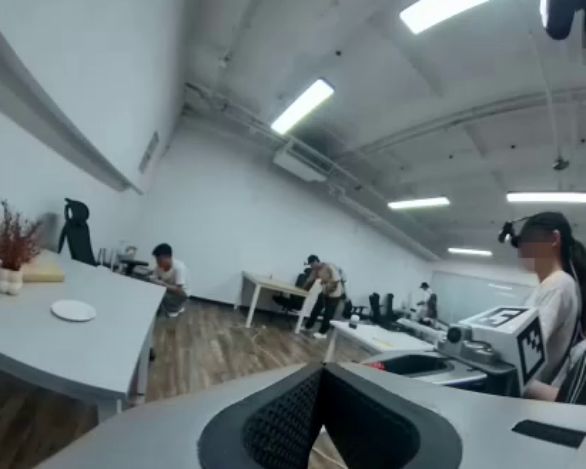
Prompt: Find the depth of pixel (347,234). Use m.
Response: 4.885 m

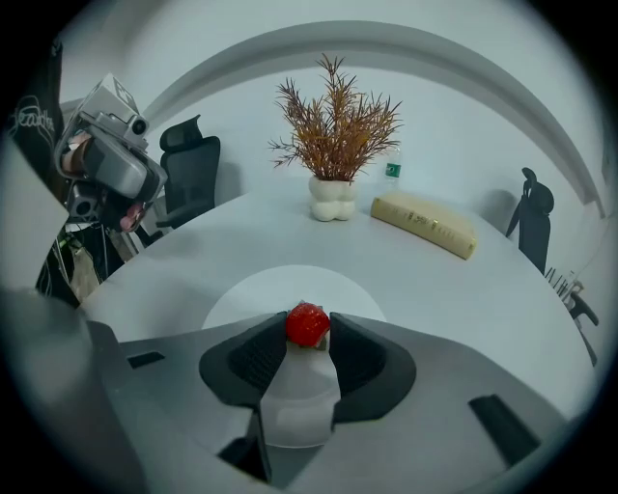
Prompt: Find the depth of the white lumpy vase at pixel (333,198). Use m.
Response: 0.263 m

